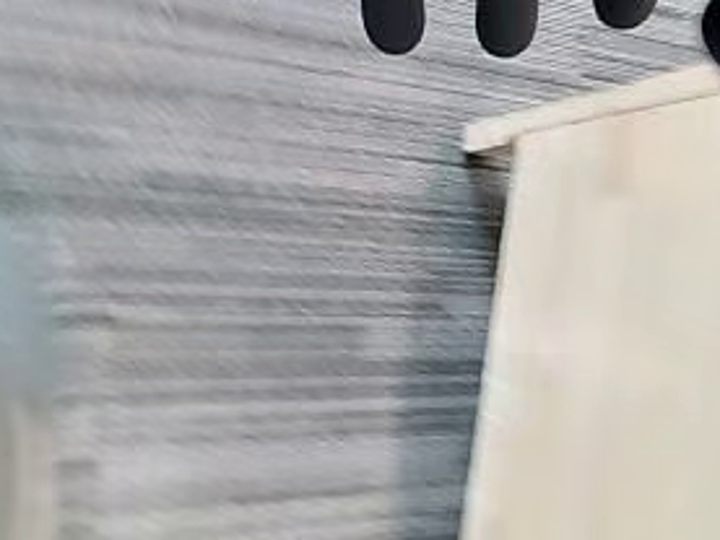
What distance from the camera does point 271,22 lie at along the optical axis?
0.592m

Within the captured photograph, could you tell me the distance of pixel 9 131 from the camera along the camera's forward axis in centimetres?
54.2

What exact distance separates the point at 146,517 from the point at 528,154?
14.39 inches

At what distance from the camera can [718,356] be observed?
0.381m

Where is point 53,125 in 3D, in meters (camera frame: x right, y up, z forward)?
(-0.195, 0.094, 0.552)

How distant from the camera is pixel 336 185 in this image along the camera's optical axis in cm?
62.3

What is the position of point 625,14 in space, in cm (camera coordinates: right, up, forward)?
(5.6, 5.5, 16.4)

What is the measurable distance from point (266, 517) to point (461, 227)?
0.267 m

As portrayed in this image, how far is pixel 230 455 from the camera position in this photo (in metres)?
0.615

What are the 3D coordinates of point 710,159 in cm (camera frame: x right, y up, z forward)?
(18.2, 5.7, 39.7)

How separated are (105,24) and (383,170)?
8.57 inches

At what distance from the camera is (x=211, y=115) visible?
0.585 m

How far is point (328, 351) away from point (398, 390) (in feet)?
0.226

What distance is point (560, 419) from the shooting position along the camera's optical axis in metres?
0.497

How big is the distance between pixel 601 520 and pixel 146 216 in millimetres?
355

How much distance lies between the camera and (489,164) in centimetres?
66.6

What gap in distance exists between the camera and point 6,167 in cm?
54.4

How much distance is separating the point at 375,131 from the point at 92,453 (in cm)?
29.8
